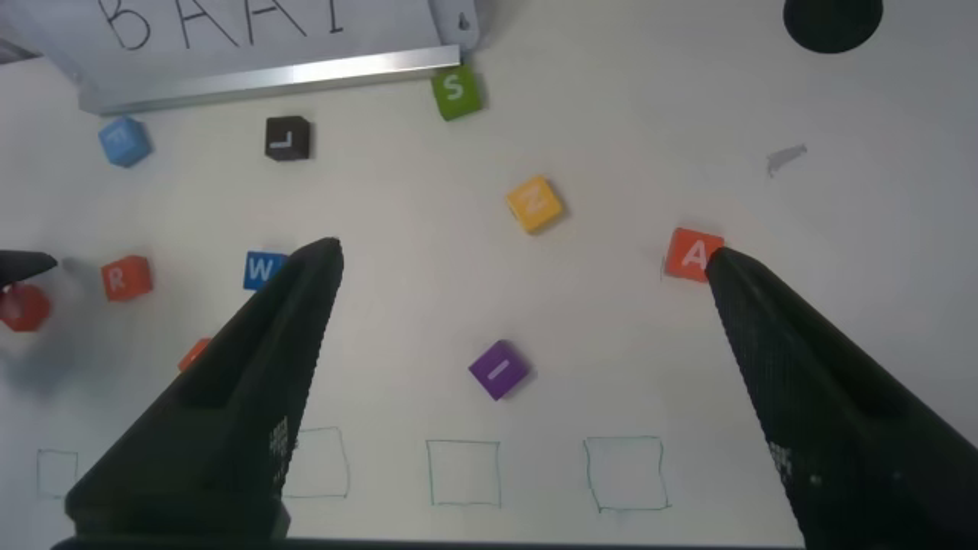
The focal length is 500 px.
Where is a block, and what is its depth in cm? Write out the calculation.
Pixel: (124, 138)
Opposite edges: (115, 121), (135, 162)
Span in pixels = sqrt((135 - 115)^2 + (162 - 121)^2) = 46 px
Actual span ≈ 3.6 cm
Distance = focal length * actual span / span in pixels = 500 * 3.6 / 46 = 39.1 cm
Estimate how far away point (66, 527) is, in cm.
40.5
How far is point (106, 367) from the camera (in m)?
0.410
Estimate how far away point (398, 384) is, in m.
0.361
